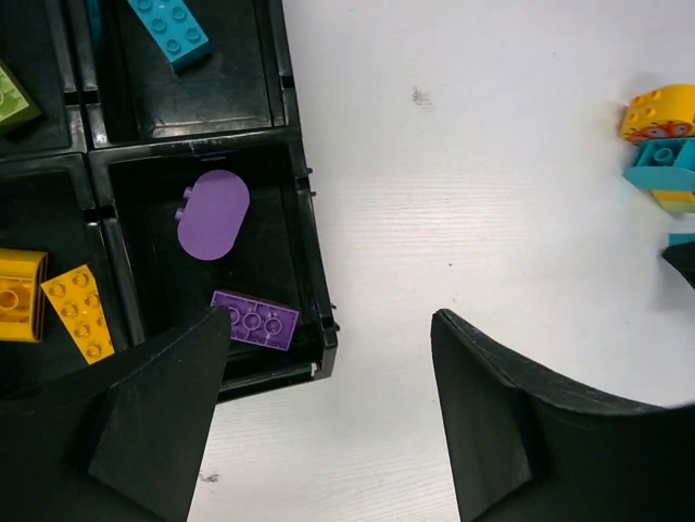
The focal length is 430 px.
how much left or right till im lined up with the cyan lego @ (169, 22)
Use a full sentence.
Measured sideways from the fingers, the position of the cyan lego @ (169, 22) is 4.5 in to the left.

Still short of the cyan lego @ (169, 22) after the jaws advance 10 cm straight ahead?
yes

